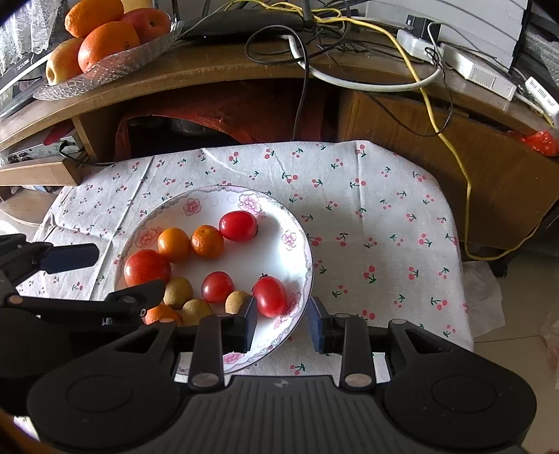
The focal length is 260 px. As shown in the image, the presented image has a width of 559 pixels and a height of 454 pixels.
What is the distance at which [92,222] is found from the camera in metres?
0.28

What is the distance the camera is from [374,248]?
0.25 metres

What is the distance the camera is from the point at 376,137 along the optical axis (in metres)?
0.29

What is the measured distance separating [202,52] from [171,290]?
0.30 meters

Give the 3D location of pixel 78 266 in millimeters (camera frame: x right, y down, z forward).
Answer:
(-139, 16, 138)

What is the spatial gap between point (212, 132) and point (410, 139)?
0.973 ft

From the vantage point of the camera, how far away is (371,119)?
0.908 ft

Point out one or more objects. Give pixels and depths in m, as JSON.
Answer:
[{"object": "oblong cherry tomato", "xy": [269, 295], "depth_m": 0.200}]

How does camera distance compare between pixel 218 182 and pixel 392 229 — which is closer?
pixel 392 229

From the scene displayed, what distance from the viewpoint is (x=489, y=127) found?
0.24 meters

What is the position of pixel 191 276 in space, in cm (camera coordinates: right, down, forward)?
(-8.5, 3.2, 23.7)

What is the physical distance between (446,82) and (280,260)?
0.30m

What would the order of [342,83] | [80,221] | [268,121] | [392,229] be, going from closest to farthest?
[342,83] < [392,229] < [80,221] < [268,121]

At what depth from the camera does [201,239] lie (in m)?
0.23

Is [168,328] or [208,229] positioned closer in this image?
[168,328]

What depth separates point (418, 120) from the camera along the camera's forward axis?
10.13 inches

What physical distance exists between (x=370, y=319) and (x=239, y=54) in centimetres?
32.2

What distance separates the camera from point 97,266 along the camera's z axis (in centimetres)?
25.3
